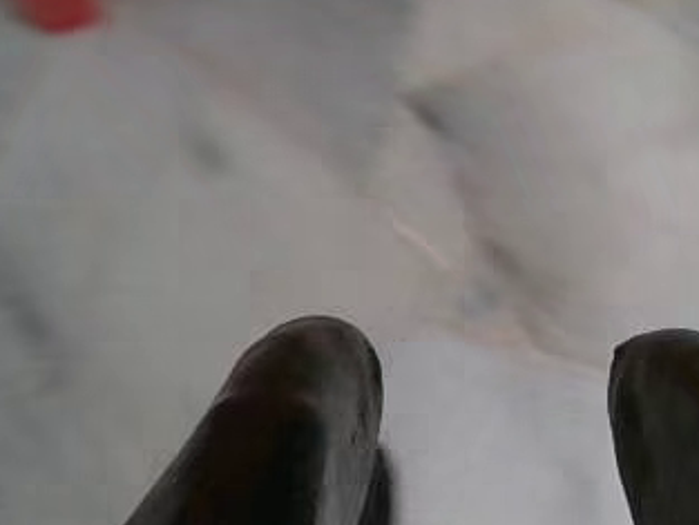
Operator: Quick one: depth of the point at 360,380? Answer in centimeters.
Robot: 9.1 centimeters
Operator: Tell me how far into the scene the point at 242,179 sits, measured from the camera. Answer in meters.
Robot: 0.659 meters
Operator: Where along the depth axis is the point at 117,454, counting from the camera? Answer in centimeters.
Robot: 64.6 centimeters
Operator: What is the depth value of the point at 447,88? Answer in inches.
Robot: 26.1 inches
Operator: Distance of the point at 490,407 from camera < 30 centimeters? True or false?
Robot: false
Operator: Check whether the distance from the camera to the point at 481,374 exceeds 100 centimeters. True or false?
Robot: false
